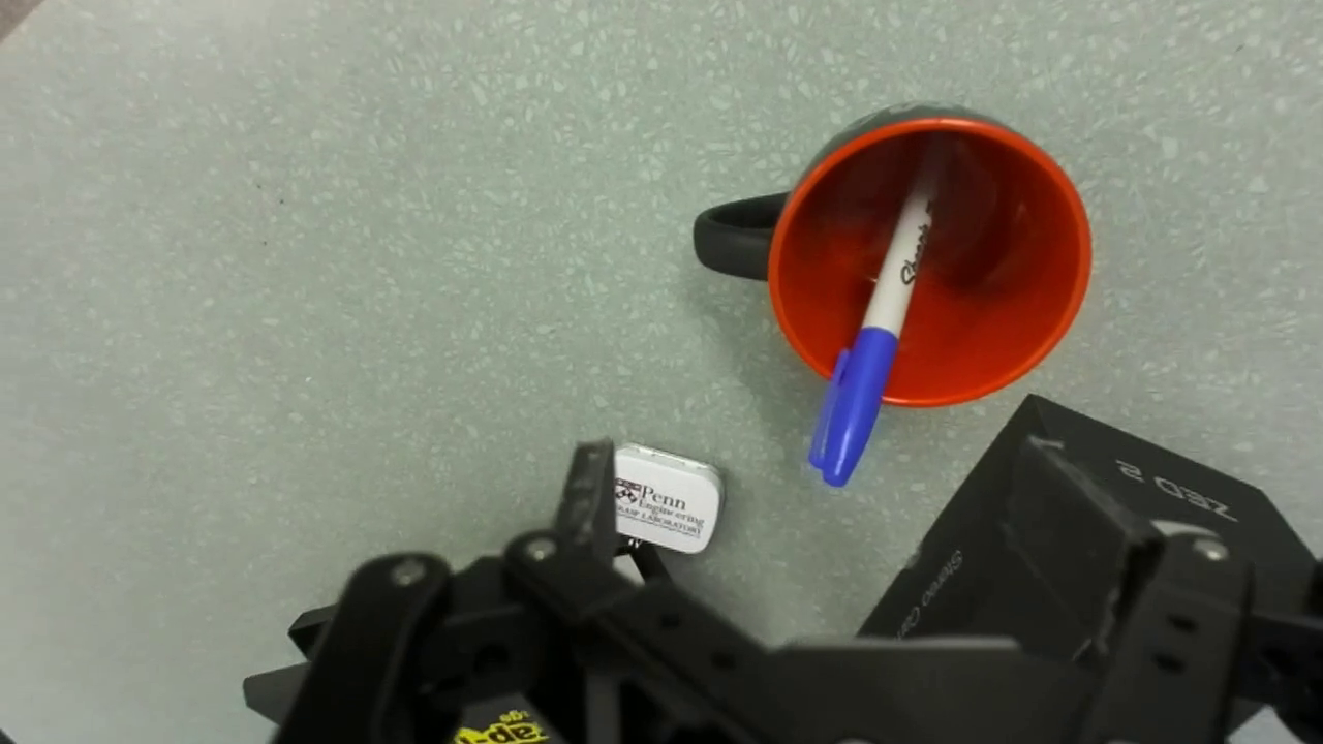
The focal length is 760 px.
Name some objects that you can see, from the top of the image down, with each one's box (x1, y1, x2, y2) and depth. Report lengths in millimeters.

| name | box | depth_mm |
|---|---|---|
| black and red mug | [694, 103, 1091, 407] | 251 |
| blue Sharpie marker | [808, 134, 952, 487] | 227 |
| white mint tin | [615, 443, 724, 554] | 373 |

